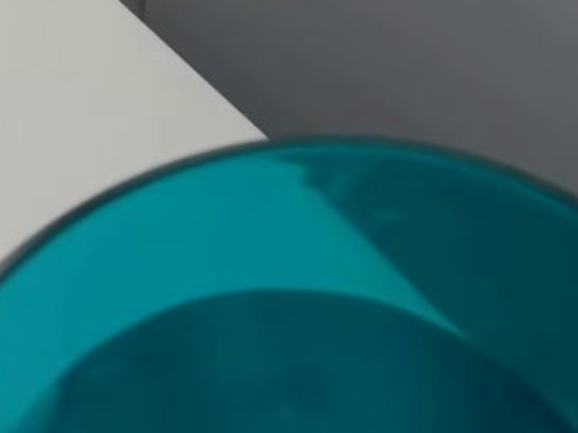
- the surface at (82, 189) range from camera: 0.318 metres
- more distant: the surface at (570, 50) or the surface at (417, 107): the surface at (417, 107)
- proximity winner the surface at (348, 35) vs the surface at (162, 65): the surface at (162, 65)
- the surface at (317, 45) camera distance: 0.474 metres
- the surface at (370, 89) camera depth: 0.466 metres
